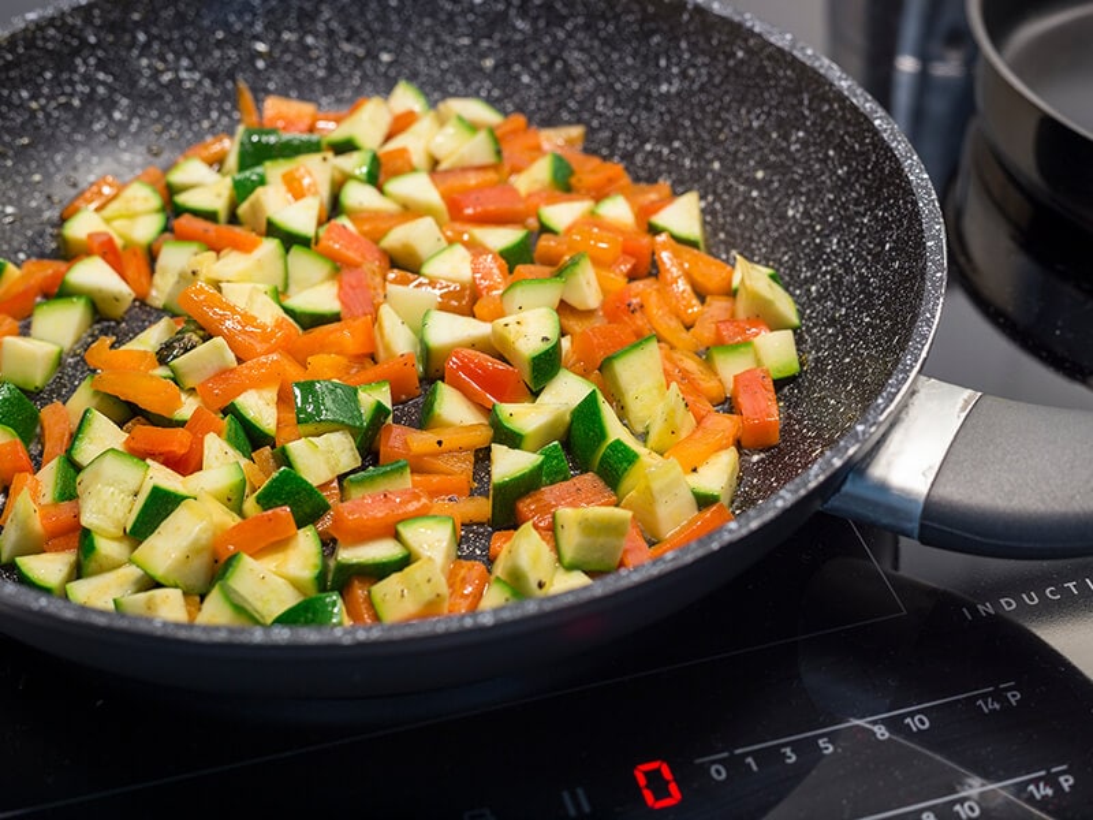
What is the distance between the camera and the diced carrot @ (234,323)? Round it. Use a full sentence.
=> Seen from the camera, the diced carrot @ (234,323) lies at a depth of 19 in.
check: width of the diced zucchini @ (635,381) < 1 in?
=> Yes.
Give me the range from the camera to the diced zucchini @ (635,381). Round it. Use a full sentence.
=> Judging by eye, the diced zucchini @ (635,381) is 18 in from the camera.
